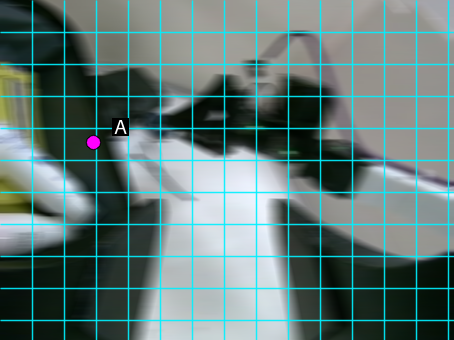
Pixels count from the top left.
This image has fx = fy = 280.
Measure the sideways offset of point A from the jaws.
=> left by 167 millimetres
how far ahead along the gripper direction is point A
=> 173 millimetres
